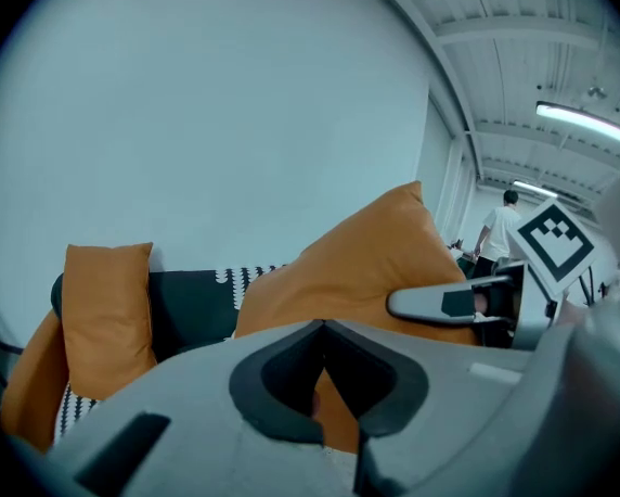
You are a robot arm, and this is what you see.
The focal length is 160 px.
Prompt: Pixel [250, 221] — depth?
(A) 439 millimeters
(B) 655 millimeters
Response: B

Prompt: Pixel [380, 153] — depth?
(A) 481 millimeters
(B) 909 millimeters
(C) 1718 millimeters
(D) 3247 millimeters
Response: B

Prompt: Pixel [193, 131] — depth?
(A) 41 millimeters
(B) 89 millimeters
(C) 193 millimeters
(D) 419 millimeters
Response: D

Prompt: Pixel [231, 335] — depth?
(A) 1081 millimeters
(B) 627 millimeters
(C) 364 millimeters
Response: B

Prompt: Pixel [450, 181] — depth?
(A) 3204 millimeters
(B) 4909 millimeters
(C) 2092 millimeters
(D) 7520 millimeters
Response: C

